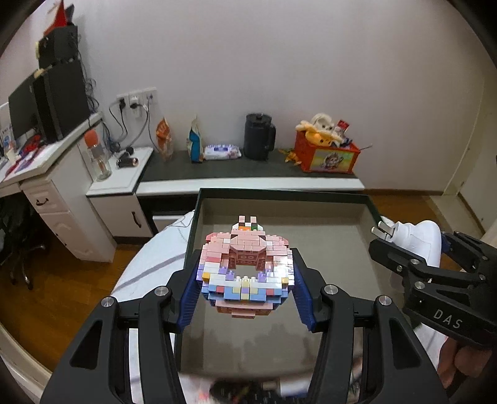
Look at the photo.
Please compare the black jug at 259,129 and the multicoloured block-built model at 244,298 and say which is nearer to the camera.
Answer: multicoloured block-built model
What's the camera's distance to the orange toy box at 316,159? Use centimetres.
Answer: 91.8
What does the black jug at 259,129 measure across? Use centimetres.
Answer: 15.5
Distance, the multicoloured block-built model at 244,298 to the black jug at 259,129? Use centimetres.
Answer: 89.6
